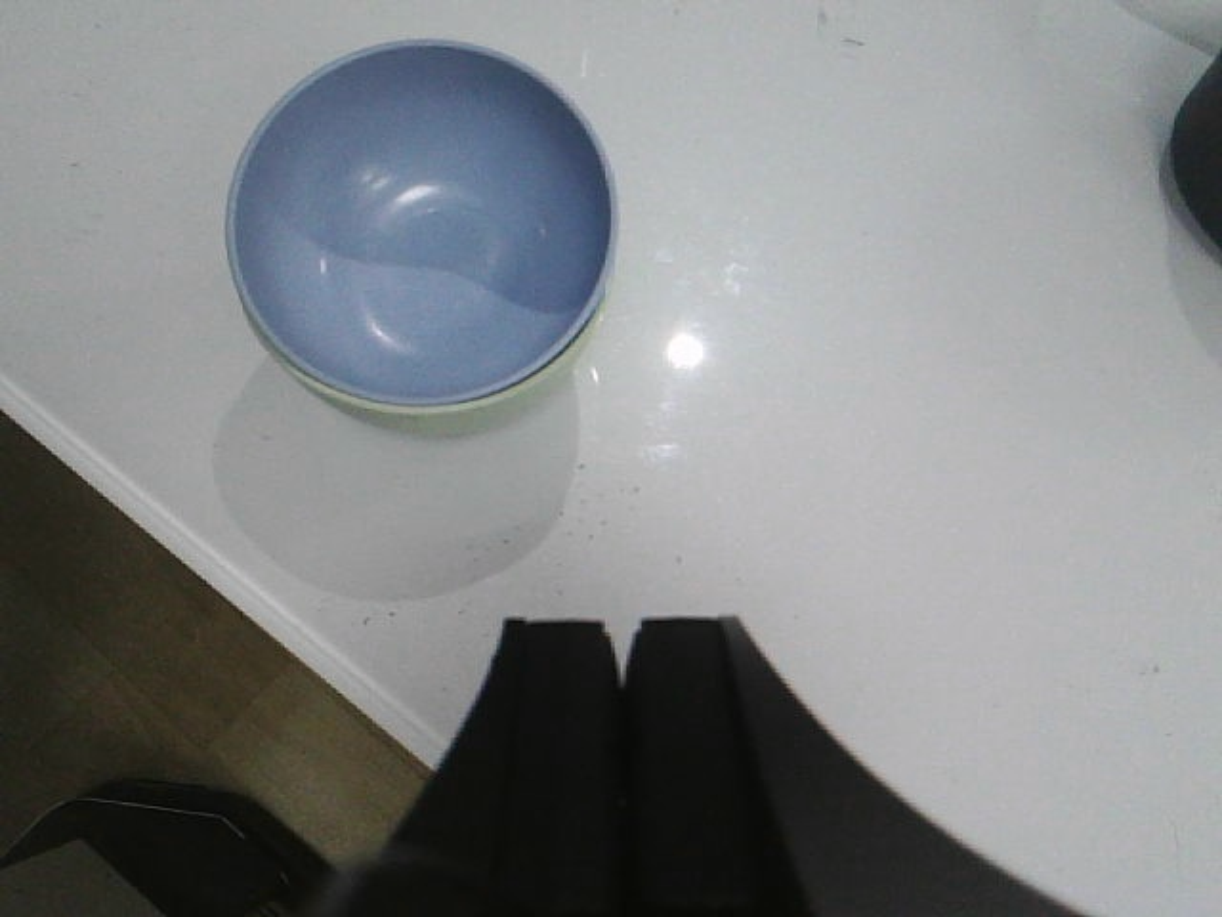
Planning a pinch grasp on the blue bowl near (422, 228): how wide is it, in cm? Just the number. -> 13.3
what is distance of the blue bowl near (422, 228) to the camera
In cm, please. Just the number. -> 37.9
